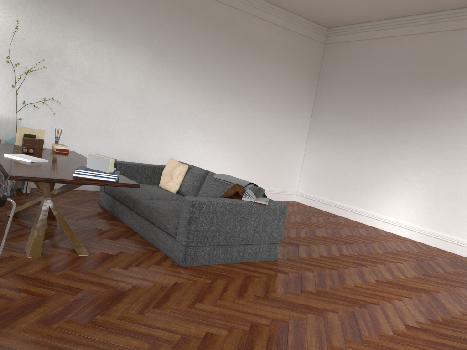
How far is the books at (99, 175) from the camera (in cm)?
351.4
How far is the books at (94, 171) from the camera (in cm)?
351.2
